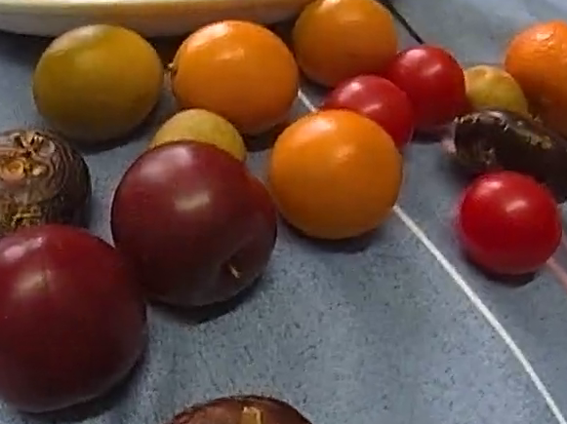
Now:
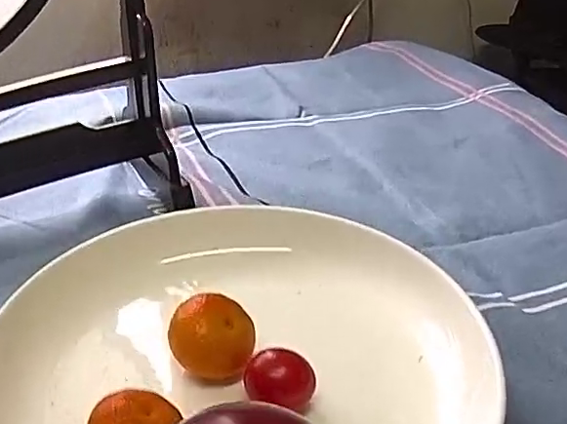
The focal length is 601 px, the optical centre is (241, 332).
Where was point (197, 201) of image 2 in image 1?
out of view
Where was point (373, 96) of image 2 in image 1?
out of view
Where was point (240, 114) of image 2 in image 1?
out of view
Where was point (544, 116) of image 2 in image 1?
out of view
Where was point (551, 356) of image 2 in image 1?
out of view
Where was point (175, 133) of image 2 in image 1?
out of view
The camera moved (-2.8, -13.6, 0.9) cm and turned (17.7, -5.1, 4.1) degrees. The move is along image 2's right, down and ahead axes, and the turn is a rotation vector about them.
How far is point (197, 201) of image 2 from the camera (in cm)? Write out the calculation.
In image 1: out of view, so can't triangulate
Estimated depth ≈ 45.0 cm
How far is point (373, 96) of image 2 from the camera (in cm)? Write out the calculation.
In image 1: out of view, so can't triangulate
Estimated depth ≈ 61.4 cm
